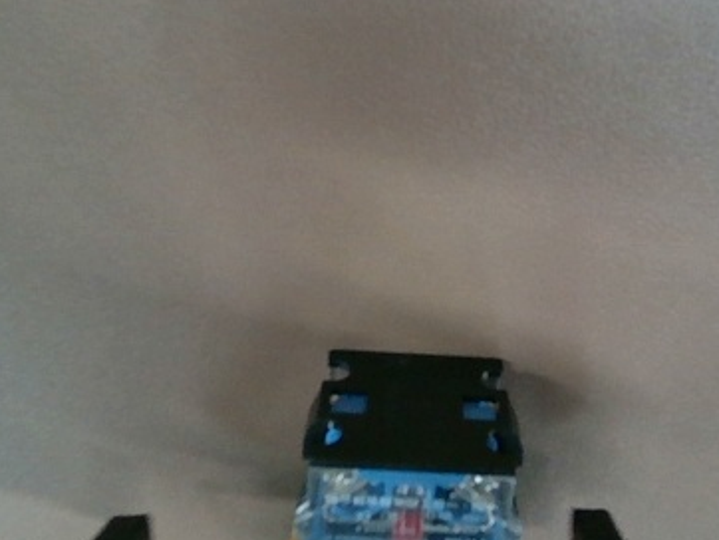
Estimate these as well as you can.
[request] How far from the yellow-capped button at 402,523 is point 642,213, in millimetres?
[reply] I'd say 64 mm.
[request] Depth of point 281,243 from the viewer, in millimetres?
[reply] I'd say 129 mm.
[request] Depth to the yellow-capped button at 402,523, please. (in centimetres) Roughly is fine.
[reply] Estimated at 13 cm.
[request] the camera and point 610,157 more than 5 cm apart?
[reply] yes
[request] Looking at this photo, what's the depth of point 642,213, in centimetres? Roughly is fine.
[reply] It's roughly 12 cm from the lens.
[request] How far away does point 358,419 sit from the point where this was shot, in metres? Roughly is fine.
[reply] I'd say 0.13 m.
